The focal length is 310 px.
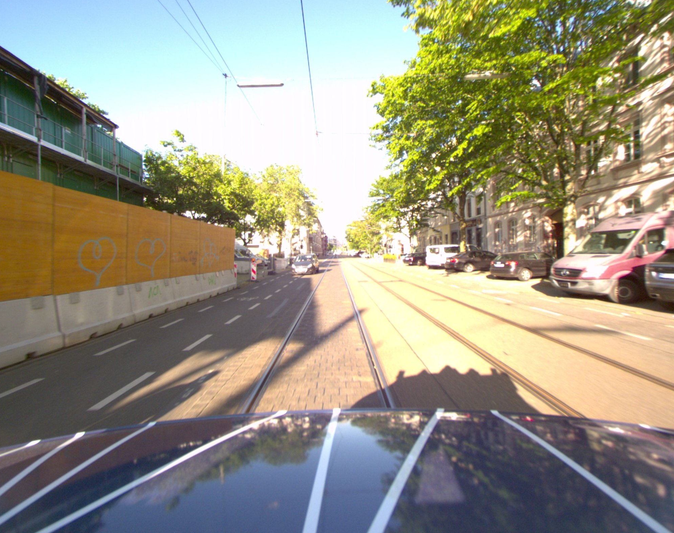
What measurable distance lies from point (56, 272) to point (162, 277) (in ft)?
11.7

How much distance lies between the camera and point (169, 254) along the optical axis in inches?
377

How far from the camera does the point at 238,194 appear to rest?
68.0ft

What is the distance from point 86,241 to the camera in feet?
20.9

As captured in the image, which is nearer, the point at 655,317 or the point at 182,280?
the point at 655,317

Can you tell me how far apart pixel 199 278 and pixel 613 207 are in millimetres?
19899

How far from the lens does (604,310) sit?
834cm

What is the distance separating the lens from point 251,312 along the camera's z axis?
9367mm

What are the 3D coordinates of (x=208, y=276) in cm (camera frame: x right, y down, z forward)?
(-523, 40, 1244)

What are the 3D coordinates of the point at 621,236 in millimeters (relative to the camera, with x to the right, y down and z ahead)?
(8413, -894, 9085)

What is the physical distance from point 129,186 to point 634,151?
2709 centimetres

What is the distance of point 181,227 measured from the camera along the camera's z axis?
10240 mm

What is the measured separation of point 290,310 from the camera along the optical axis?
370 inches

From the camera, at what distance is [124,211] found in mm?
7483

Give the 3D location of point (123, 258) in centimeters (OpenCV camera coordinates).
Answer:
(-526, -20, 753)

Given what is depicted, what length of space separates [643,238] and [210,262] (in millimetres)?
14339

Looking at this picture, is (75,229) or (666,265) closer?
(75,229)

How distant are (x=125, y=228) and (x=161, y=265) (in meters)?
1.85

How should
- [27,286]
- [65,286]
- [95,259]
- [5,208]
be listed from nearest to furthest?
[5,208] < [27,286] < [65,286] < [95,259]

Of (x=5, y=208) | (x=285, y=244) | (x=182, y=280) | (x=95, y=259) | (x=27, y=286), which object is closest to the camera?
(x=5, y=208)

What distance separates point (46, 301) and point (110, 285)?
1.63 meters

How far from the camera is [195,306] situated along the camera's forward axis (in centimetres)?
1104

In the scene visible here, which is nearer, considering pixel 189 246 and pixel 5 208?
pixel 5 208
